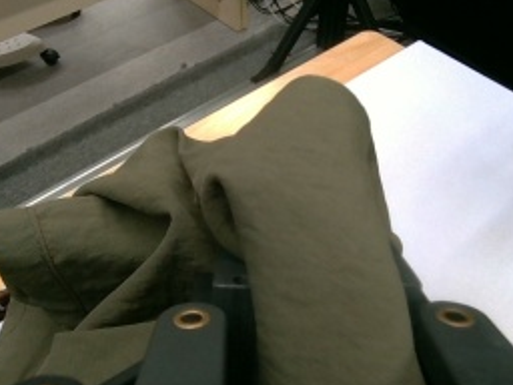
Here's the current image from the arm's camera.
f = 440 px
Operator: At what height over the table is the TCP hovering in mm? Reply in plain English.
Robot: The drop is 329 millimetres.
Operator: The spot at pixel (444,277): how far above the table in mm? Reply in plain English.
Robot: It's 0 millimetres up.
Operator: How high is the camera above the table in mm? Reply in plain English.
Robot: The camera is at 427 millimetres.
